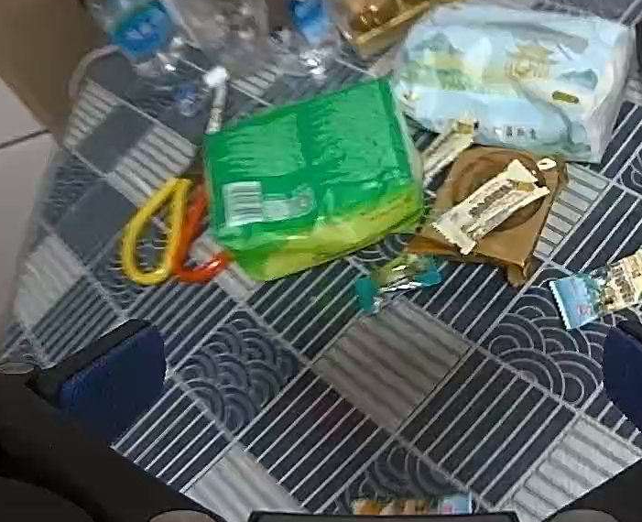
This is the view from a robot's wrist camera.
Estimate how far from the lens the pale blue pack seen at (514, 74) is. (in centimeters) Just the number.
42
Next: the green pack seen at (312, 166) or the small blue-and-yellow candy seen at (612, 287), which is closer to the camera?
small blue-and-yellow candy
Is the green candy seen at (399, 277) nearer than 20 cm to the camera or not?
no
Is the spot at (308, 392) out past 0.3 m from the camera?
yes
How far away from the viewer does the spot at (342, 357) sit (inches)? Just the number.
17
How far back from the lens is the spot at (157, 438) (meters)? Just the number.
0.44
